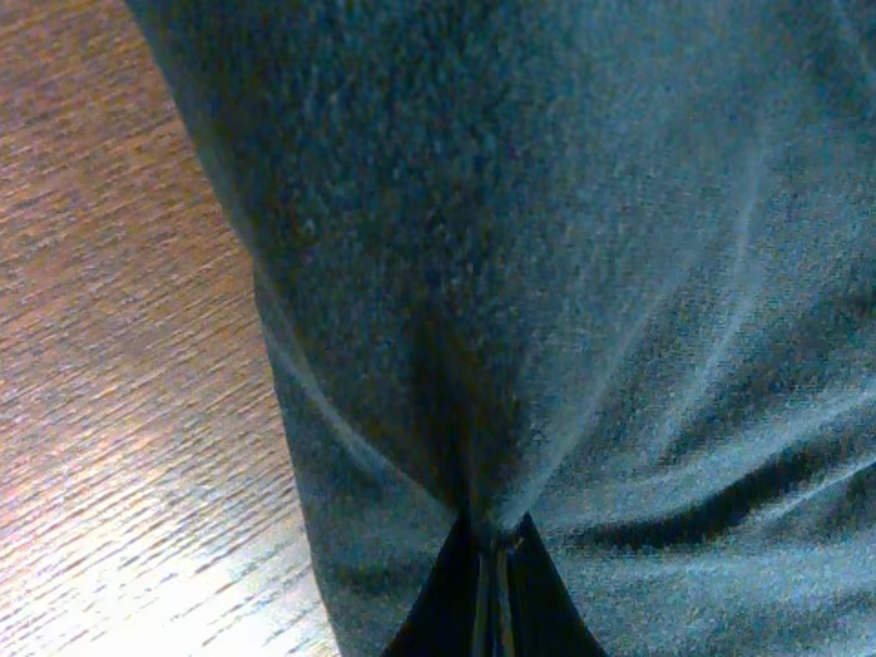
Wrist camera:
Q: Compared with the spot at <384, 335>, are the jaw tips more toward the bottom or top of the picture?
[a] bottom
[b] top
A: [a] bottom
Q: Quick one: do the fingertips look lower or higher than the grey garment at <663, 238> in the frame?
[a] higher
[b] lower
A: [b] lower
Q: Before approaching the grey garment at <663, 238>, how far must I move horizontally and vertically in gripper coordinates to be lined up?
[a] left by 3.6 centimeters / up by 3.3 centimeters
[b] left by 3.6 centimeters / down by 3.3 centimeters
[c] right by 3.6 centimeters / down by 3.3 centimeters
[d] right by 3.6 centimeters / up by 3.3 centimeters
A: [d] right by 3.6 centimeters / up by 3.3 centimeters
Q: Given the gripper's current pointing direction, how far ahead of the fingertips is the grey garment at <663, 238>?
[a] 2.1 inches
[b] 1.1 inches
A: [a] 2.1 inches
